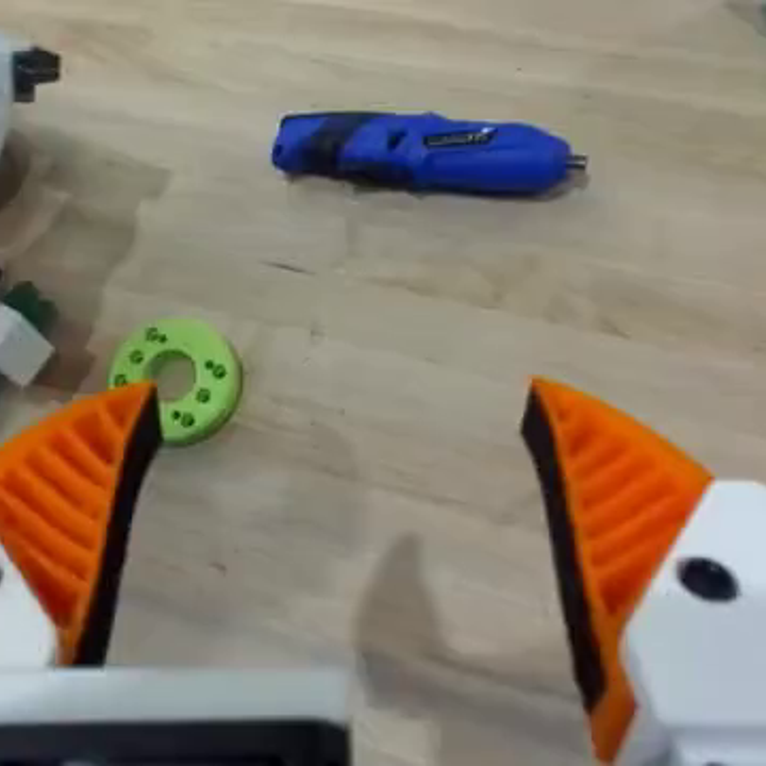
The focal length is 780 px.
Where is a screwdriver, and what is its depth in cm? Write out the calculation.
Pixel: (422, 150)
Edge pixels: (273, 144), (584, 161)
Size in pixels = √((584 - 273)² + (161 - 144)²) = 311 px
Actual size ≈ 21.5 cm
Depth = focal length × actual size / size in pixels = 780 × 21.5 / 311 = 53.9 cm
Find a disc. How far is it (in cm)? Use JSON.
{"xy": [179, 379], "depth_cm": 54.7}
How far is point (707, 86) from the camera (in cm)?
55.6
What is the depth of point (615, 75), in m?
0.570
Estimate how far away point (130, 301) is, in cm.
57.7
